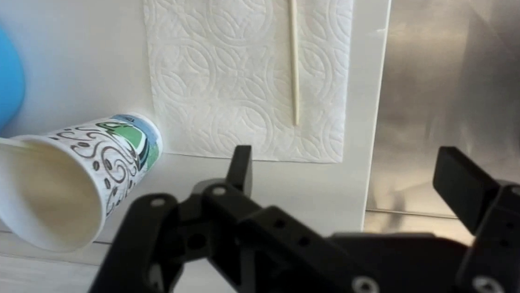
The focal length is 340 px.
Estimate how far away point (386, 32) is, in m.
0.277
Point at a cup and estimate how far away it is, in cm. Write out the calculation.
Location: (55, 194)
Edge pixels: (66, 128), (90, 241)
Apparent span = √((90 - 66)² + (241 - 128)²) = 116 px
True span ≈ 8.3 cm
Distance = focal length · true span / apparent span = 340 · 8.3 / 116 = 24.3 cm
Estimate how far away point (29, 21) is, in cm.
31.7
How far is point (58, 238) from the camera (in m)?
0.253
